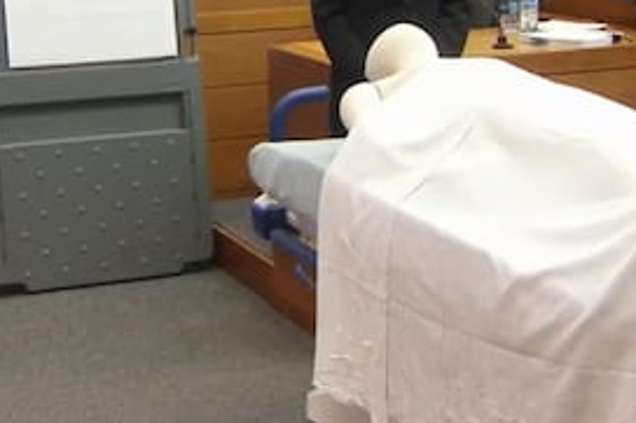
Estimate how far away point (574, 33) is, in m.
4.73
